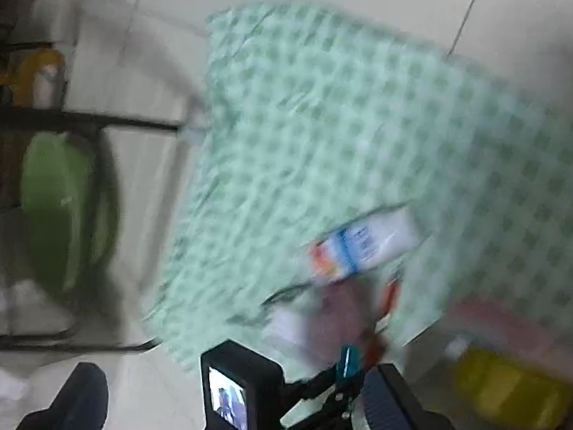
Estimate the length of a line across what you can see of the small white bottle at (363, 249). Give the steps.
Real size ≈ 4.6 cm
Edges: (352, 222), (371, 268)
Size in the image = sqrt((371 - 352)^2 + (268 - 222)^2) = 50 px
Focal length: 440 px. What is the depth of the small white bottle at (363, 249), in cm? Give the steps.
Distance from the camera = focal length * real size / size in the image = 440 * 4.6 / 50 = 40.5 cm
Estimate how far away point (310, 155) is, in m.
0.470
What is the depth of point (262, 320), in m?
0.553
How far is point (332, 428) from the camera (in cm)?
23.0
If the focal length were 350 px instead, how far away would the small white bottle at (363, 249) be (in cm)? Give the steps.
Distance from the camera = focal length * real size / size in the image = 350 * 4.6 / 50 = 32.2 cm
